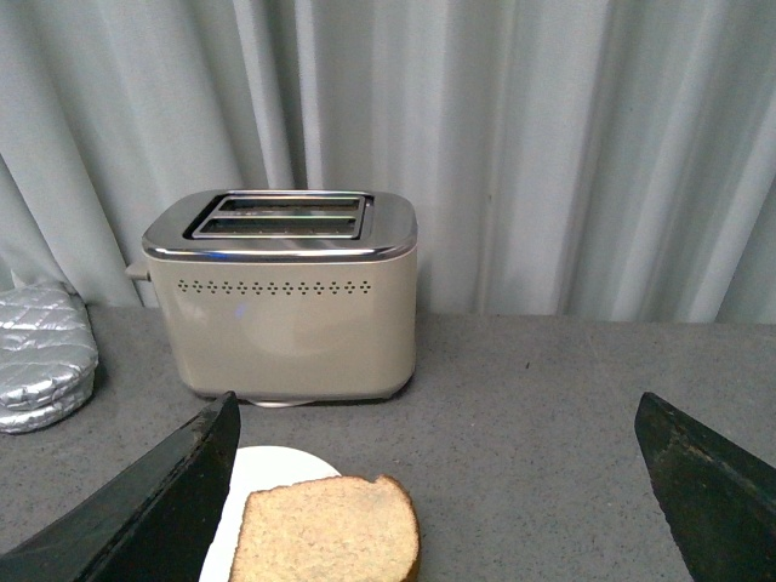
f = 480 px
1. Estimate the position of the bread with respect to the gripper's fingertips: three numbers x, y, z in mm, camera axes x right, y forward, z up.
(-47, 252, -147)
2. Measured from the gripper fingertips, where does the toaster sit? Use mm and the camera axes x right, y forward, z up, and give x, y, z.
(-99, 320, 30)
